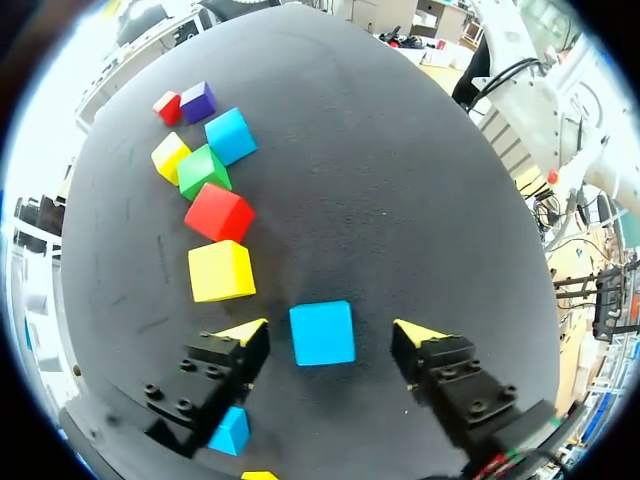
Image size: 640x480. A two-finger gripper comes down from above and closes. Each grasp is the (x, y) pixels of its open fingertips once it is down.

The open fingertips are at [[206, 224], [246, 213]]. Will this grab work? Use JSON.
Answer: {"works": false, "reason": "too_narrow"}

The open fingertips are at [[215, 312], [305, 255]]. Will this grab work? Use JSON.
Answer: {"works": false, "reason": "off_balance"}

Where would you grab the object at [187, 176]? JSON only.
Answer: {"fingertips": [[184, 210], [266, 195]]}

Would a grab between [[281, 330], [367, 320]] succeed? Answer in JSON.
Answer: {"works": true}

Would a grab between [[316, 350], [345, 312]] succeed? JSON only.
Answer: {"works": false, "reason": "too_narrow"}

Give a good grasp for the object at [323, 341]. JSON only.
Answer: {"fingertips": [[281, 331], [368, 321]]}

